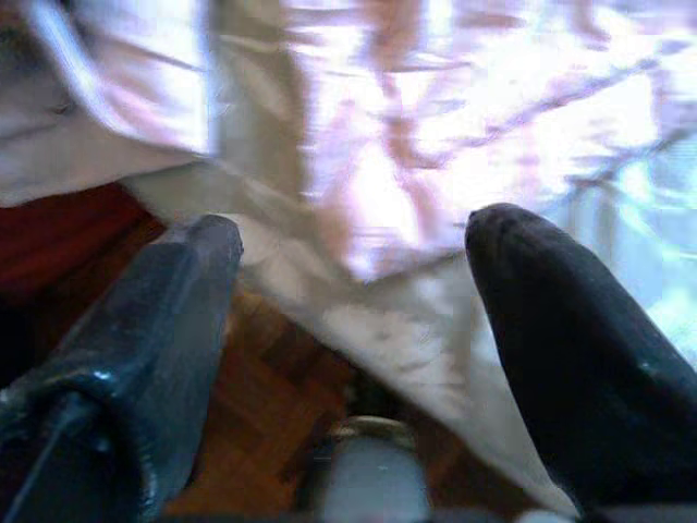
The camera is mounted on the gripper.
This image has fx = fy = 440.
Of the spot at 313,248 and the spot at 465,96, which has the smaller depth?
the spot at 465,96
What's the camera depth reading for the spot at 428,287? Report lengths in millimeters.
254 mm
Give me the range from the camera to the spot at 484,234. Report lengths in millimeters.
94 mm
